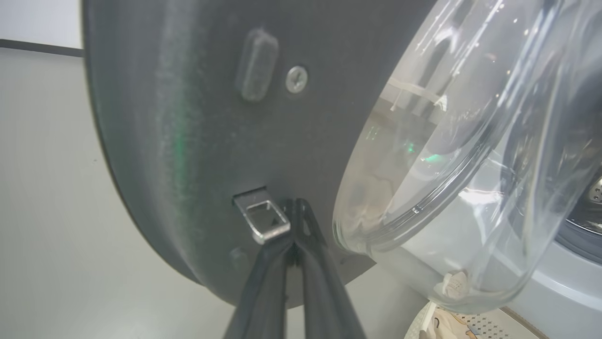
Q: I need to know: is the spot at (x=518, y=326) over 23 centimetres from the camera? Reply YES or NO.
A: YES
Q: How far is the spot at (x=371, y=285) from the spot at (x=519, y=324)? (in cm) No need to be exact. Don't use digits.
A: Twenty-eight centimetres
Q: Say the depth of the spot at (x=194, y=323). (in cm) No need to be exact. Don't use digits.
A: Forty-one centimetres
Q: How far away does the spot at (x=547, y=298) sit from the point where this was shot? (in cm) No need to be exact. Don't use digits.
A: Thirty-nine centimetres
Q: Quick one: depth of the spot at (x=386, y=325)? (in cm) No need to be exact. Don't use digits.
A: Forty-eight centimetres
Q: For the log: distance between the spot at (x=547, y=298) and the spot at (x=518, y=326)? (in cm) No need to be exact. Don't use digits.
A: Eight centimetres
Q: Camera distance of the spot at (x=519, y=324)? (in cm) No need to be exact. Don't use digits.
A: Forty-two centimetres
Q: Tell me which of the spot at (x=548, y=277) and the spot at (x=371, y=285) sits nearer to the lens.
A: The spot at (x=548, y=277)
